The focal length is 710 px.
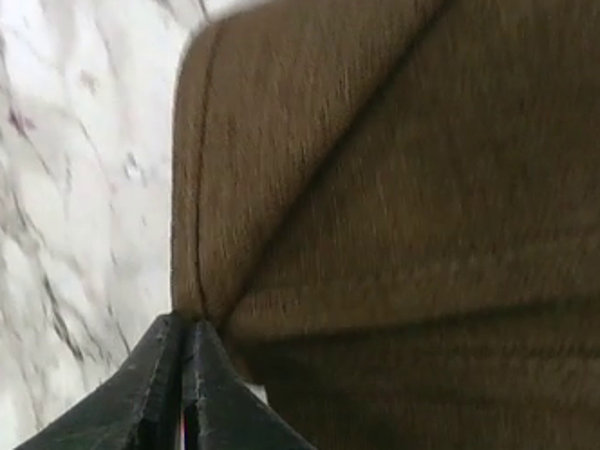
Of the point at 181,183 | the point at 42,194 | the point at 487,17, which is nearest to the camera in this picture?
the point at 487,17

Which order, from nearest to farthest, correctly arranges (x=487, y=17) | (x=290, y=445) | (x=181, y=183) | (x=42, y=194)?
(x=290, y=445), (x=487, y=17), (x=181, y=183), (x=42, y=194)

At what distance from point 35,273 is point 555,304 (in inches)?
6.21

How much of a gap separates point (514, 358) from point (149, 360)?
0.067 meters

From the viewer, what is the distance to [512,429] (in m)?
0.135

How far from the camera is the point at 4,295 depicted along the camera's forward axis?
0.227 meters

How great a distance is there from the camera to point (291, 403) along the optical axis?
0.155 meters

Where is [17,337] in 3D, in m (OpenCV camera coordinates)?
(-0.093, 0.037, 0.222)

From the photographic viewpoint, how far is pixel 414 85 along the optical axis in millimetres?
137

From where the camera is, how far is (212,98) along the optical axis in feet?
0.493

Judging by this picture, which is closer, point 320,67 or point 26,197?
point 320,67

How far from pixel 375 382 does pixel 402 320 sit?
15mm

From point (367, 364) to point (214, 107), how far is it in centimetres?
6.2

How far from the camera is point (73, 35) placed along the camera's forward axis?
22.0 centimetres

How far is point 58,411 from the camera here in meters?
0.209

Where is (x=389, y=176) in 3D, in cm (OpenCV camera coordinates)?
(1.7, -0.9, 14.1)

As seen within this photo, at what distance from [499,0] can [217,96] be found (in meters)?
0.057

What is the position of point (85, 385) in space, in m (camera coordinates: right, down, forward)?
(-0.064, 0.048, 0.204)

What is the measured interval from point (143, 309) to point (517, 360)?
0.339ft

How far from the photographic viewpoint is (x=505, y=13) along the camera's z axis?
0.424 ft

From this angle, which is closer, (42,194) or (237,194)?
(237,194)

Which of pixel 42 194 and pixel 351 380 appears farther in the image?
pixel 42 194

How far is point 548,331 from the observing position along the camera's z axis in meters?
0.131
